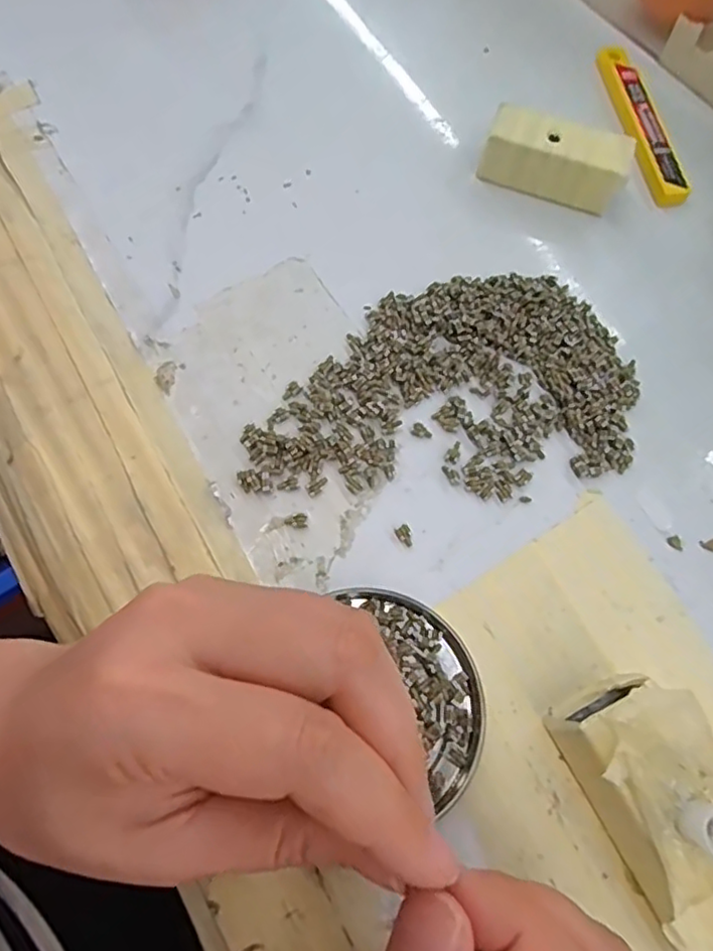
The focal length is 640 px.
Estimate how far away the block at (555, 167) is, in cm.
30.5
